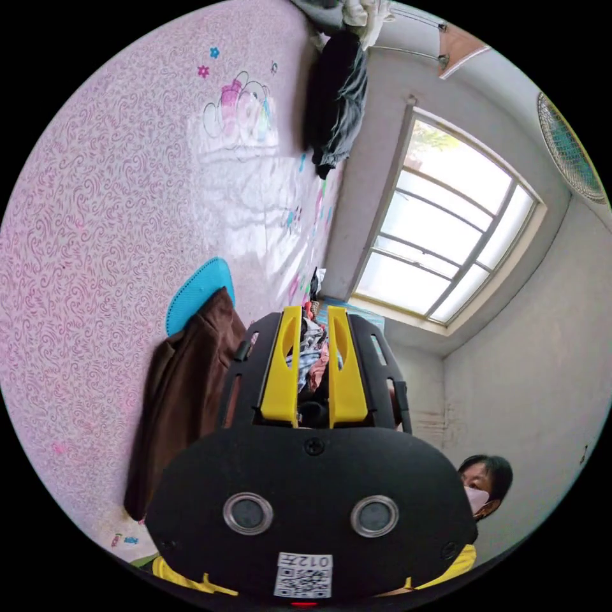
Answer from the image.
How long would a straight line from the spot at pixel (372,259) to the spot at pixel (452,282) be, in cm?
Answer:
Somewhere around 129.9 cm.
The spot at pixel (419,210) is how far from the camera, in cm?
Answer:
Depth: 155.9 cm.
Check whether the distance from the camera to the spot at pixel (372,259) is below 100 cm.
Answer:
nope
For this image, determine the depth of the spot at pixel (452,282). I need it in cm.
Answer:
Estimated at 210.7 cm.
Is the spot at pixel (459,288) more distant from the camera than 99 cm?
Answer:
yep
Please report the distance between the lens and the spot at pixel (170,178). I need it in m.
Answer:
It's 0.120 m away.
